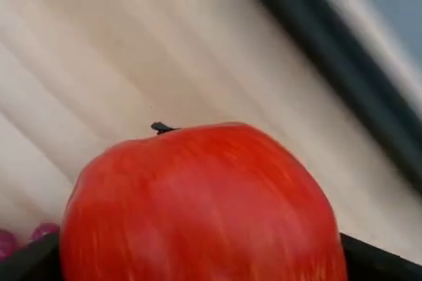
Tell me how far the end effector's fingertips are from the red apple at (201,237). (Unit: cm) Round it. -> 4
